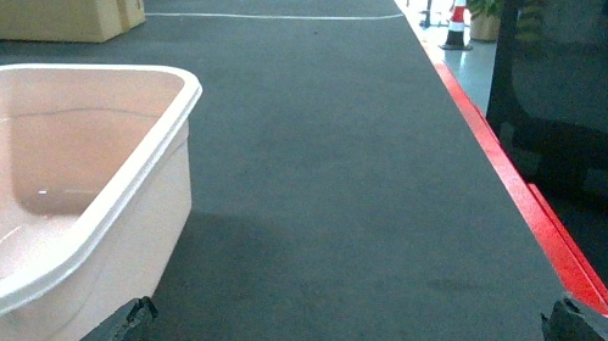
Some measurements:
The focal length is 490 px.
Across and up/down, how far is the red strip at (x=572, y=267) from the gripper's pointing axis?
Move the gripper 23.8 centimetres to the right and 20.9 centimetres down.
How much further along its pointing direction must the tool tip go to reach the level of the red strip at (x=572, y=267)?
Approx. 28.8 centimetres.
